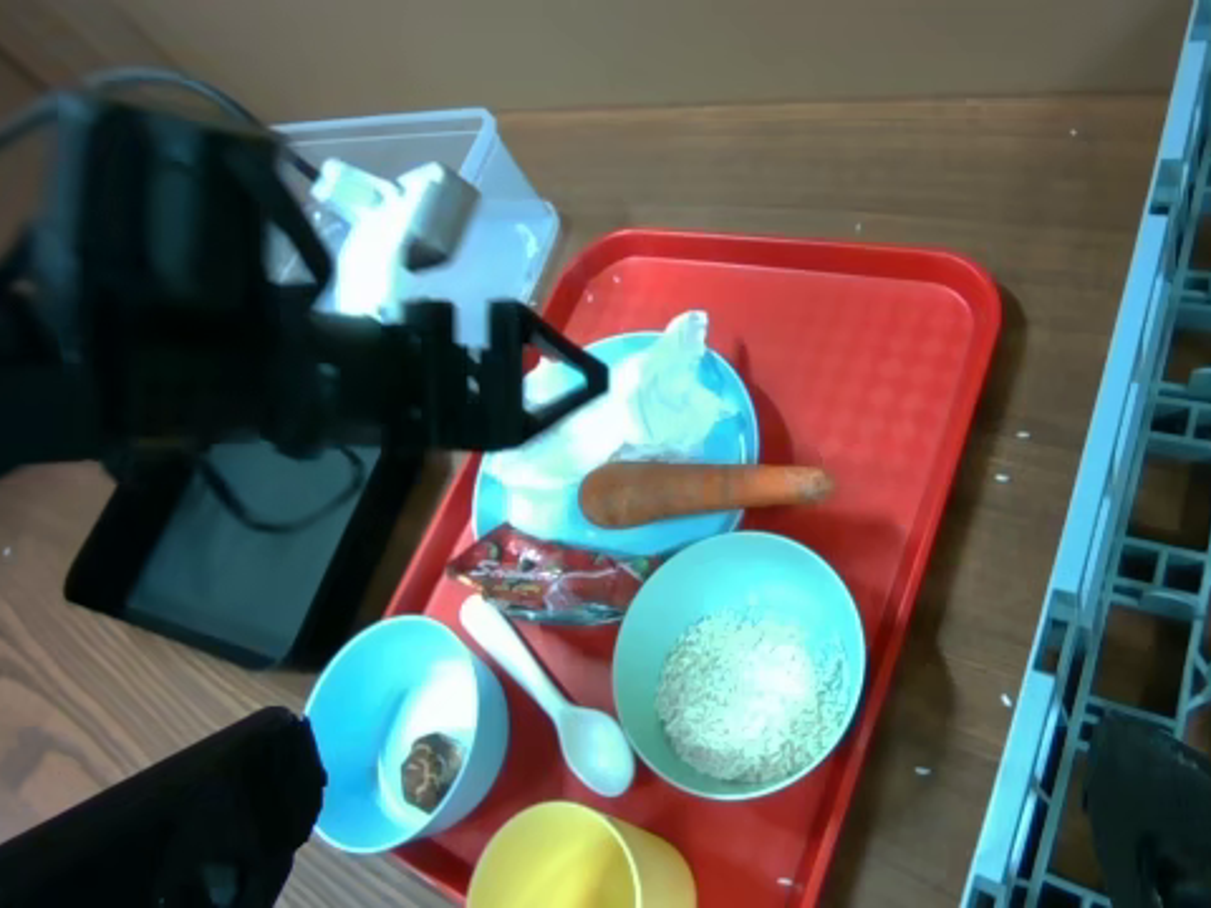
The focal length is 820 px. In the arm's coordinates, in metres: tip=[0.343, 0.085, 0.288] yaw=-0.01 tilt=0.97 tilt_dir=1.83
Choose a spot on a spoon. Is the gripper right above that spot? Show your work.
Spoon: pixel (594, 745)
Spot straight below the gripper: (951, 854)
Gap right in the picture ≈ -0.167 m
Gap up in the picture ≈ 0.051 m
Picture right, in the arm's axes = (cos(yaw), sin(yaw)) = (cos(-0.01), sin(-0.01)) = (1.000, -0.010)
Picture up, in the arm's axes = (-sin(yaw), cos(yaw)) = (0.010, 1.000)
Move = gap right * picture right + gap up * picture up = -0.167 * (1.000, -0.010) + 0.051 * (0.010, 1.000) = (-0.166, 0.053) m
New position = tip + move = (0.343, 0.085) + (-0.166, 0.053) = (0.177, 0.138) m
Length of the move = sqrt((-0.166)^2 + 0.053^2) = 0.174 m
Lined up (within 0.02 m)? 0.174 >= 0.02, so no
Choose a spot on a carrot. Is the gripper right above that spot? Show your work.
Carrot: pixel (639, 493)
Spot straight below the gripper: (951, 854)
Gap right in the picture ≈ -0.131 m
Gap up in the picture ≈ 0.170 m
Picture right, in the arm's axes = (cos(yaw), sin(yaw)) = (cos(-0.01), sin(-0.01)) = (1.000, -0.010)
Picture up, in the arm's axes = (-sin(yaw), cos(yaw)) = (0.010, 1.000)
Move = gap right * picture right + gap up * picture up = -0.131 * (1.000, -0.010) + 0.170 * (0.010, 1.000) = (-0.129, 0.171) m
New position = tip + move = (0.343, 0.085) + (-0.129, 0.171) = (0.214, 0.256) m
Length of the move = sqrt((-0.129)^2 + 0.171^2) = 0.214 m
Lined up (within 0.02 m)? 0.214 >= 0.02, so no
